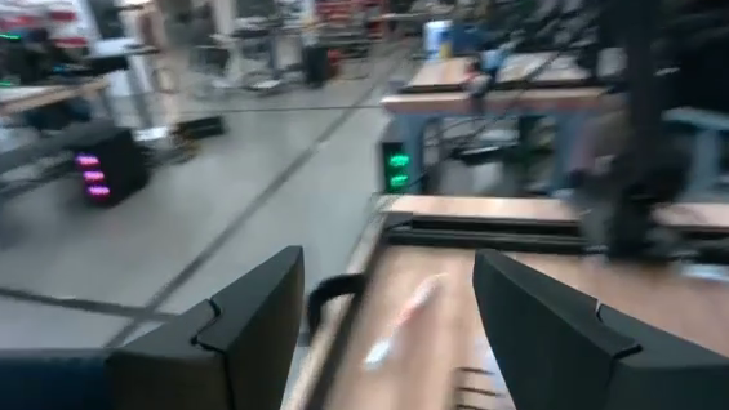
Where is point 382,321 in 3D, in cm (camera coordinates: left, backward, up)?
(-2.3, -53.9, -15.0)

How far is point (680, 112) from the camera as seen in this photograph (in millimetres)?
1683

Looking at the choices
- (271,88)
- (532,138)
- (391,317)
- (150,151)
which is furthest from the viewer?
(271,88)

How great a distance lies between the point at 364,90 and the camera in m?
5.225

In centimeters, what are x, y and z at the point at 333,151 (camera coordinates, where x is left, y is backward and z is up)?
(26.5, -354.7, 45.5)

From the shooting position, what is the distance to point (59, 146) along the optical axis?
2.761m

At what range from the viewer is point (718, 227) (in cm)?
62.5

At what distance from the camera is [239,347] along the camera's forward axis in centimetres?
6.3

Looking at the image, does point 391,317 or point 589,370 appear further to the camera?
point 391,317

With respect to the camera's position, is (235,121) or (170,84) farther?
(235,121)

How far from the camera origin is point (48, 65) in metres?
2.852

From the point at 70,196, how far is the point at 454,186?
2.907 m

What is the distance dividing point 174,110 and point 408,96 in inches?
144.44

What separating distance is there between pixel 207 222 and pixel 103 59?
5.749 feet

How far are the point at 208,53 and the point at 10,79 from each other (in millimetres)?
2599

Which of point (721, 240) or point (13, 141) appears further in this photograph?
point (13, 141)

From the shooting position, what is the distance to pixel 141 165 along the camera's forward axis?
10.362ft

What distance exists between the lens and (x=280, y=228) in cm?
246.1

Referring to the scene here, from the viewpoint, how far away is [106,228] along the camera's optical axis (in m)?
2.657

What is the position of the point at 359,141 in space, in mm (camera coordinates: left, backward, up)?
(48, -3711, 567)

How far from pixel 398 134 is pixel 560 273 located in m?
1.799

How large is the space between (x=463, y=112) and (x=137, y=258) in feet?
6.259

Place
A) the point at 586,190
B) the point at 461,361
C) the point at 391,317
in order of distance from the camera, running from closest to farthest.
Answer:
the point at 461,361 → the point at 391,317 → the point at 586,190
